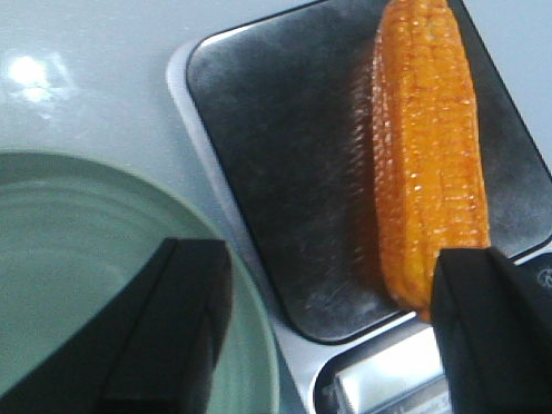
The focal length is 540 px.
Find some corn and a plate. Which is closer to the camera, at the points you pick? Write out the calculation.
Corn: pixel (430, 189), depth ≈ 19.7 cm
Plate: pixel (74, 225), depth ≈ 23.6 cm
Depths: 19.7 < 23.6
Answer: corn
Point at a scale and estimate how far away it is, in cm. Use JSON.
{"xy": [272, 91], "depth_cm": 23.4}
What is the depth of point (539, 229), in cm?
24.4
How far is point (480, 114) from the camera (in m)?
0.251
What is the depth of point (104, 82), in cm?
26.0
